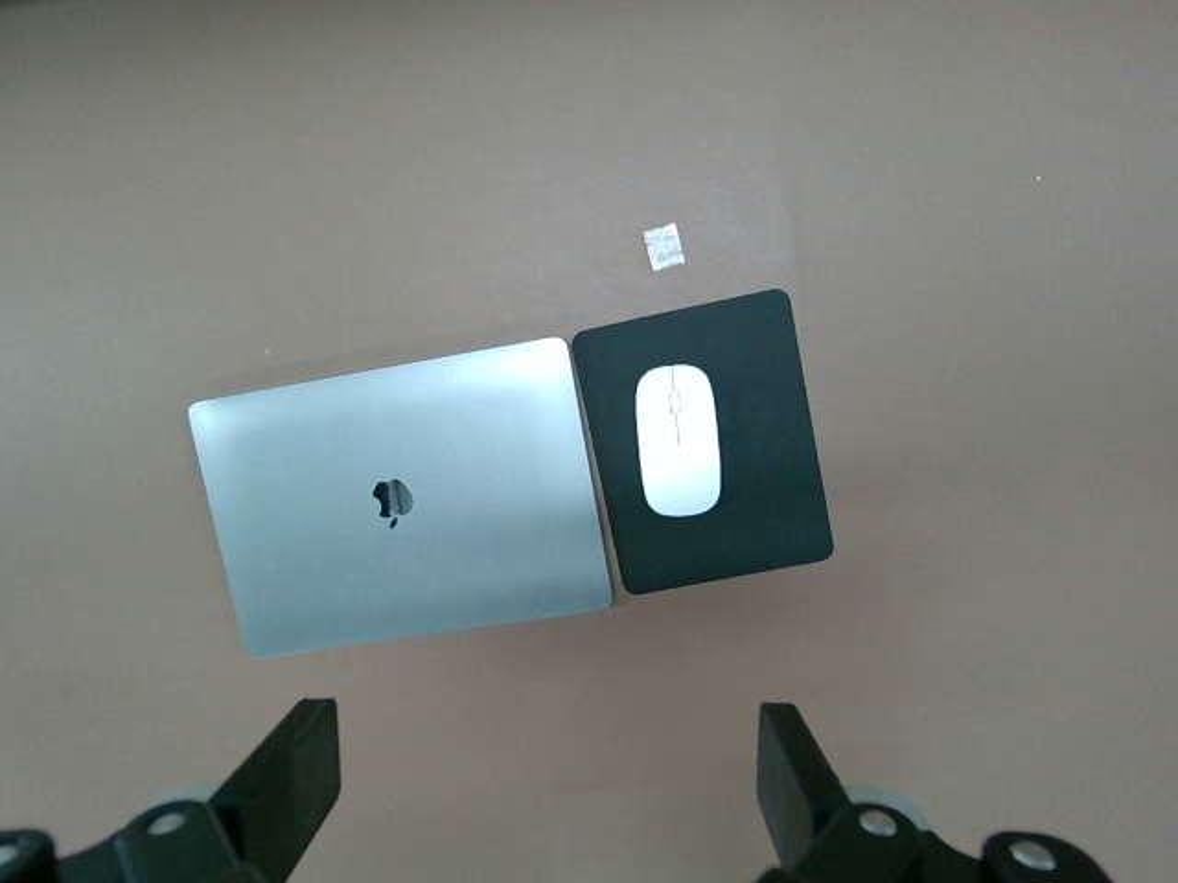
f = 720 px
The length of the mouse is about 4.6 in.
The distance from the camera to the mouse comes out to 21.0 in.
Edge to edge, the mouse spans 2.3 in.
